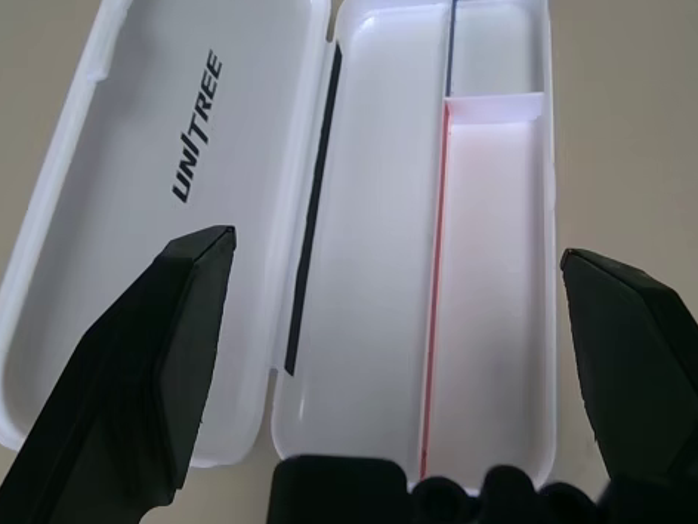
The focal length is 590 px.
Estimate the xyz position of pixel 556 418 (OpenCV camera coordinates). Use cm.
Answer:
(6.3, 4.7, 17.8)

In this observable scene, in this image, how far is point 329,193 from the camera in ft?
0.739

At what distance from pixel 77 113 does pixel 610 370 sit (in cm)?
13.2

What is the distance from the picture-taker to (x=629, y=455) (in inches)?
3.52

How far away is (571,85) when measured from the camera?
0.716 ft

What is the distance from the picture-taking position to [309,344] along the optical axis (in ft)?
0.671

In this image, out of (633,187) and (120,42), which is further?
(633,187)

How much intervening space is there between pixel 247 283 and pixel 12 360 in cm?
8.2

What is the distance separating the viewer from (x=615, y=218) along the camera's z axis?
0.641ft

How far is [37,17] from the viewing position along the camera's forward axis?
32.9cm

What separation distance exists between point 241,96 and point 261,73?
16 mm

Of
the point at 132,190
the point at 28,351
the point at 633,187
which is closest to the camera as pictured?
the point at 28,351

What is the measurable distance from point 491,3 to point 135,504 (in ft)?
0.739

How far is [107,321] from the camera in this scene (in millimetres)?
88

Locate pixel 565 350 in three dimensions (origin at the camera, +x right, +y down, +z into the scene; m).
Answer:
(0.069, 0.028, 0.185)

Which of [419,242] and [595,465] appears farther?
[419,242]

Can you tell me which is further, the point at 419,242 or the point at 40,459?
the point at 419,242

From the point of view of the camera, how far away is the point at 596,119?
0.690 ft

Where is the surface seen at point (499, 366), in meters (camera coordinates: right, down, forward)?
(0.048, 0.033, 0.187)

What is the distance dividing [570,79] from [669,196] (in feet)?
0.196

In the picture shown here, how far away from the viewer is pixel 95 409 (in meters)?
0.075

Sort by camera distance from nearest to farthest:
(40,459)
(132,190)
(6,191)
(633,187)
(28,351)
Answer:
(40,459) → (28,351) → (132,190) → (633,187) → (6,191)

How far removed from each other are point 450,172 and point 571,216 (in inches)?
1.80
